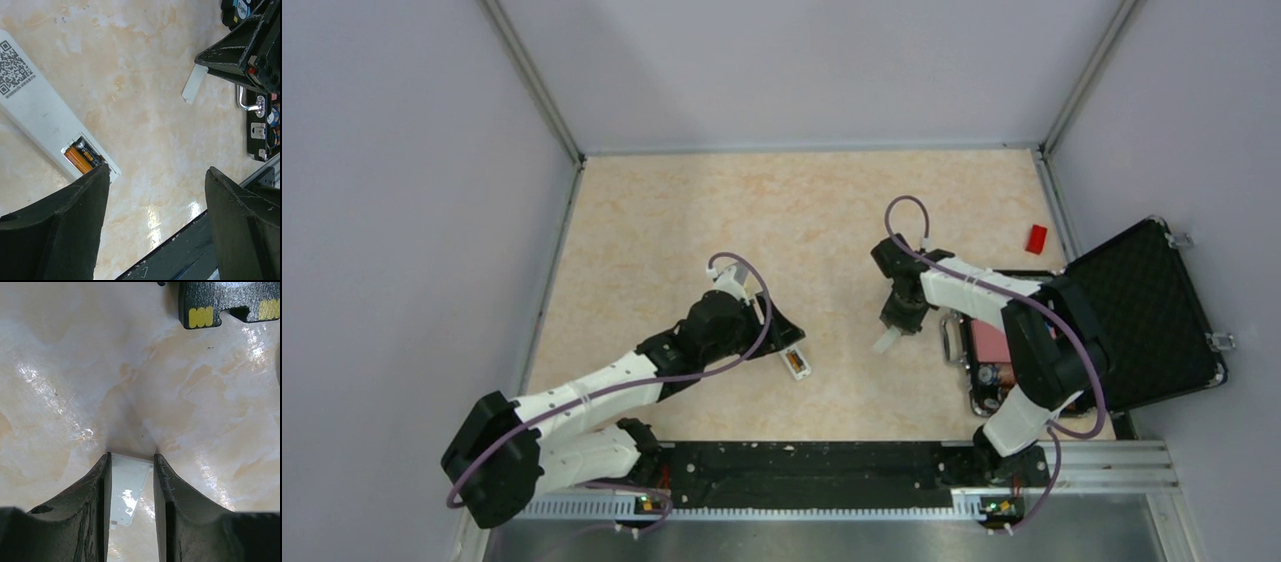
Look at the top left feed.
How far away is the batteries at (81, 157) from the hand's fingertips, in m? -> 0.087 metres
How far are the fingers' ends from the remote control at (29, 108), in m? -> 0.100 metres
